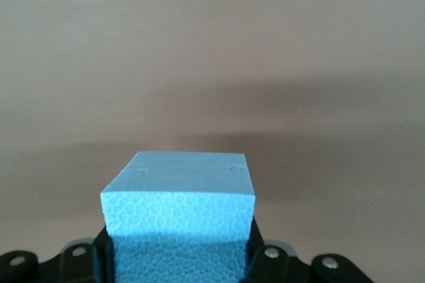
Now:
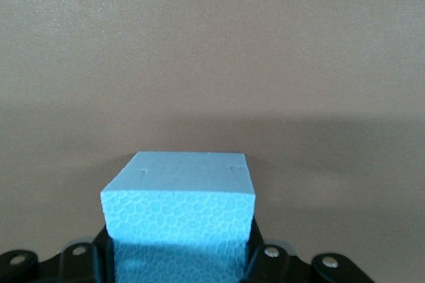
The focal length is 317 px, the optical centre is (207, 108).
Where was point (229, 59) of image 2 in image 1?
[416, 70]
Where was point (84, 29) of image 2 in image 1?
[328, 61]
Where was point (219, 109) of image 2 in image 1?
[409, 102]
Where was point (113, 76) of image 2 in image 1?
[345, 88]
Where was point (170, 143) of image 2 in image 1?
[379, 125]
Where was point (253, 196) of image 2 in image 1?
moved
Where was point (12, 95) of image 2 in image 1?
[283, 106]
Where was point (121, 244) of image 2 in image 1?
moved
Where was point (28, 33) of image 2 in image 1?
[293, 67]
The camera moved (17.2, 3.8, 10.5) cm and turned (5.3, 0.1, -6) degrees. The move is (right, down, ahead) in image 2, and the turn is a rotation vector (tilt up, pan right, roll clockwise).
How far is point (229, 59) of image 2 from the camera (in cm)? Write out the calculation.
Same point in image 1: (416, 70)
Lens distortion: small
Corrected for the turn = (416, 70) rotated by (-5.3, -0.1, 6) degrees = (416, 121)
Shift in x = 416 − 229 = 187 px
Pixels from centre = 416 − 207 = 209 px
Depth = (focal length × move right − pixels from centre × move ahead) ÷ shift = (317 × 17.2 − 209 × 10.5) ÷ 187 = (5452.4 − 2194.5) ÷ 187 = 3257.9 ÷ 187 = 17.4 cm
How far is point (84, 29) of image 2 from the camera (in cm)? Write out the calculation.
Same point in image 1: (328, 61)
Lens distortion: small
Corrected for the turn = (328, 61) rotated by (-5.3, -0.1, 6) degrees = (329, 103)
Shift in x = 329 − 84 = 245 px
Pixels from centre = 329 − 207 = 122 px
Depth = (focal length × move right − pixels from centre × move ahead) ÷ shift = (317 × 17.2 − 122 × 10.5) ÷ 245 = (5452.4 − 1281) ÷ 245 = 4171.4 ÷ 245 = 17.0 cm
